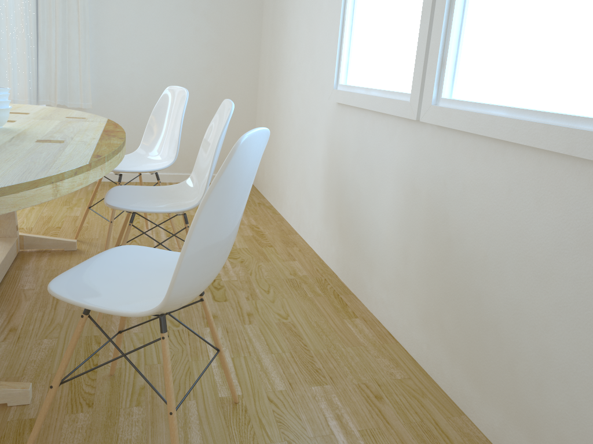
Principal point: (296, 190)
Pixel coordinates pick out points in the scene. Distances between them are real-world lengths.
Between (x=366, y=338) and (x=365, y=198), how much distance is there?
25.4 inches

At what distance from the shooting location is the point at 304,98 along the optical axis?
327cm

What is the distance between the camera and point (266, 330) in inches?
82.2

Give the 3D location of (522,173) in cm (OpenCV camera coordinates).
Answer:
(63, -4, 143)

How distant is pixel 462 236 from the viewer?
169 centimetres

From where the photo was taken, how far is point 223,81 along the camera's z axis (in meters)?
4.41

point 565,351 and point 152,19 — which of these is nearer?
point 565,351

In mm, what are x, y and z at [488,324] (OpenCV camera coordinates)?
(586, 411, 1564)

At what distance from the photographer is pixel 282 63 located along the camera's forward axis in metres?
3.77

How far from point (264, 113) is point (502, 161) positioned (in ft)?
9.73

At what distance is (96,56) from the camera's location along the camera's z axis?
407 centimetres

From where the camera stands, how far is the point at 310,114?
3170 millimetres

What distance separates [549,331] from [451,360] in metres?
0.48

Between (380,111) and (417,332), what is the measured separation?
2.97ft

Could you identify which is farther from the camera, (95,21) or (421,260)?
(95,21)

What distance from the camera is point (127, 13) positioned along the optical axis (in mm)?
4060

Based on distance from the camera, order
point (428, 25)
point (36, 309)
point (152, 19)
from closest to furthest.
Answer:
point (428, 25) → point (36, 309) → point (152, 19)

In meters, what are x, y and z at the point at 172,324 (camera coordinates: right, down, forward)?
(-0.50, 0.55, 2.08)

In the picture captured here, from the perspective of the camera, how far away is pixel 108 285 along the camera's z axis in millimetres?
1343

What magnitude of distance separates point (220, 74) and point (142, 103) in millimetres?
697

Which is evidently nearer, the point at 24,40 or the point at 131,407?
the point at 131,407

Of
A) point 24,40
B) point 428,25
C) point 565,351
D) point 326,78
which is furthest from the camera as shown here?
point 24,40

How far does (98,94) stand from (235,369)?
3.06m
